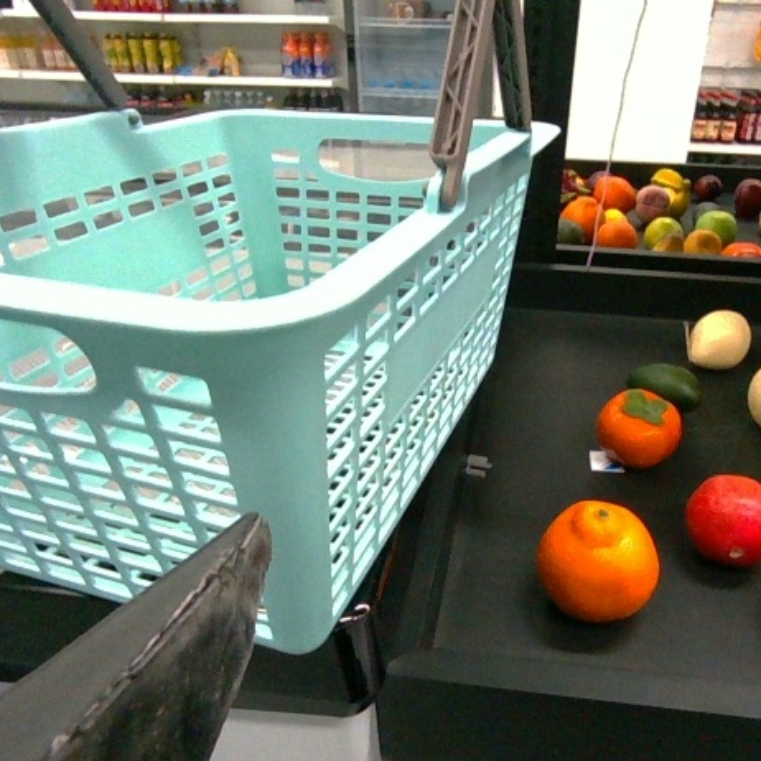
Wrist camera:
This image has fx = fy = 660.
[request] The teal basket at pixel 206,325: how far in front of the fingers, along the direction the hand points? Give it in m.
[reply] About 0.083m
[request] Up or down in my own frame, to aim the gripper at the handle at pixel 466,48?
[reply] Up
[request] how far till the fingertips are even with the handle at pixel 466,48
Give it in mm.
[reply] About 212mm
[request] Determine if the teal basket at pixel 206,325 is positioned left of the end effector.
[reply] Yes
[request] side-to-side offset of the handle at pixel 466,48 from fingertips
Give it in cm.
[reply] Left 1.0cm
